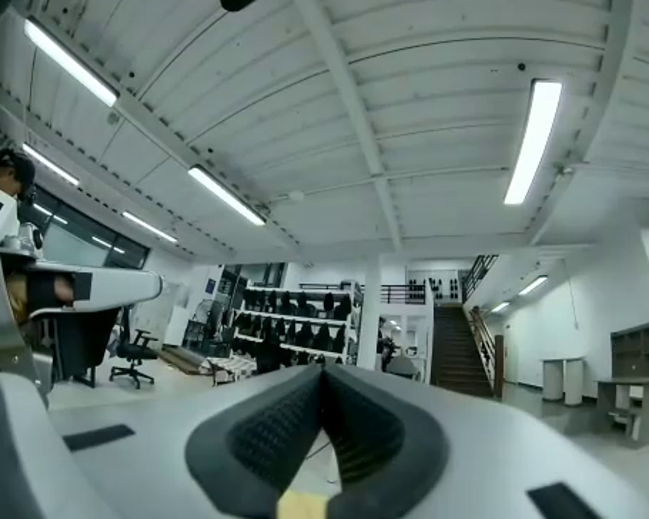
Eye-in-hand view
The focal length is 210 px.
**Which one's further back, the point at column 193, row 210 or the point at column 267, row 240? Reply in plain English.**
The point at column 267, row 240 is deeper.

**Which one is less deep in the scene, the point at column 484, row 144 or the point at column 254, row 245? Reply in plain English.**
Pretty sure it's the point at column 484, row 144.

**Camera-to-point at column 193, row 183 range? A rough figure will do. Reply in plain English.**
It's about 9 feet away.

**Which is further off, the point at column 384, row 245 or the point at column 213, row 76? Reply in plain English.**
The point at column 384, row 245 is further away.

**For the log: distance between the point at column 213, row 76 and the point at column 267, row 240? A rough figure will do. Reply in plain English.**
approx 10 feet

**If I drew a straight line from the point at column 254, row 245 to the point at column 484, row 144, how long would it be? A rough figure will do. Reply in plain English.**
Best guess: 14 feet.

